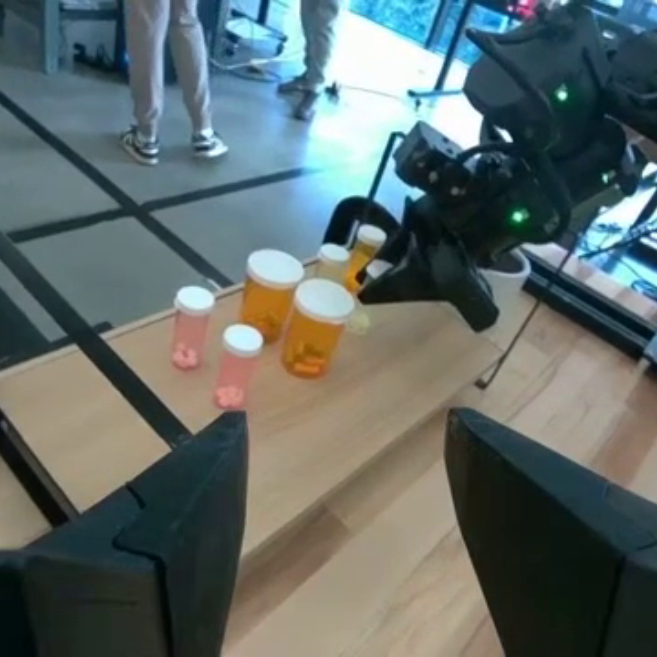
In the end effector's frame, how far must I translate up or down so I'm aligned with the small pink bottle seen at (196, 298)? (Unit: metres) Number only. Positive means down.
0.061
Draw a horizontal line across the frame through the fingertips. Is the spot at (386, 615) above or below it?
below
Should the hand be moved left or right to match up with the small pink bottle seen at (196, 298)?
left
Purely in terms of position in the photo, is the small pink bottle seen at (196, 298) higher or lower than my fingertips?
higher
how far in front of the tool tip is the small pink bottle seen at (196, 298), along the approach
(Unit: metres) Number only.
0.296
